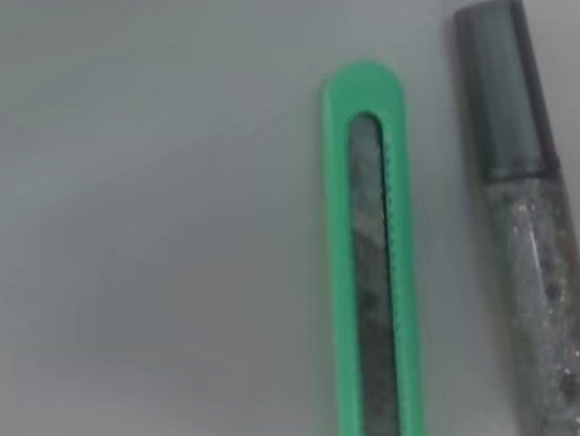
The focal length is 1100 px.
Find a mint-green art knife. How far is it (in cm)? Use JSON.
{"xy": [368, 187], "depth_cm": 20.8}
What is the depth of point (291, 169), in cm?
21.0
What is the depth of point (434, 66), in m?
0.211
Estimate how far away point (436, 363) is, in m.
0.204
